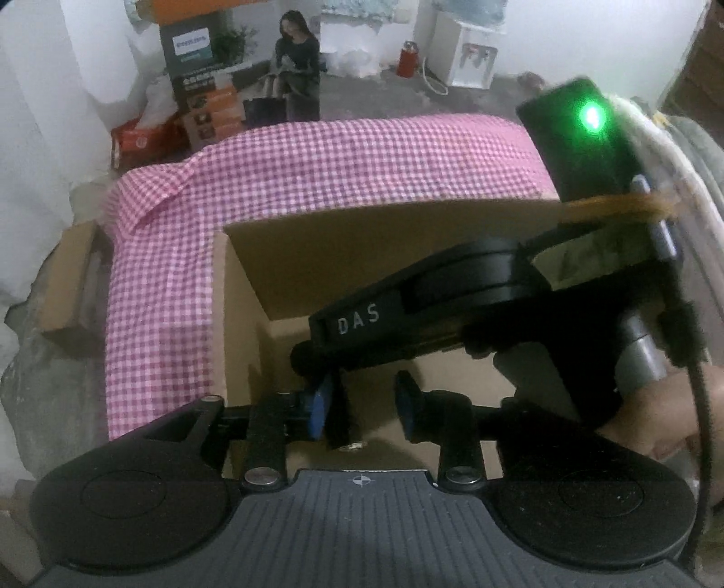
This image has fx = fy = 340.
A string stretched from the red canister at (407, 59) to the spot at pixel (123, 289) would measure 1.59 m.
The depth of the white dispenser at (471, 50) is 1.20 m.
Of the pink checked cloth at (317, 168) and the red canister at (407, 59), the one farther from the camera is the red canister.
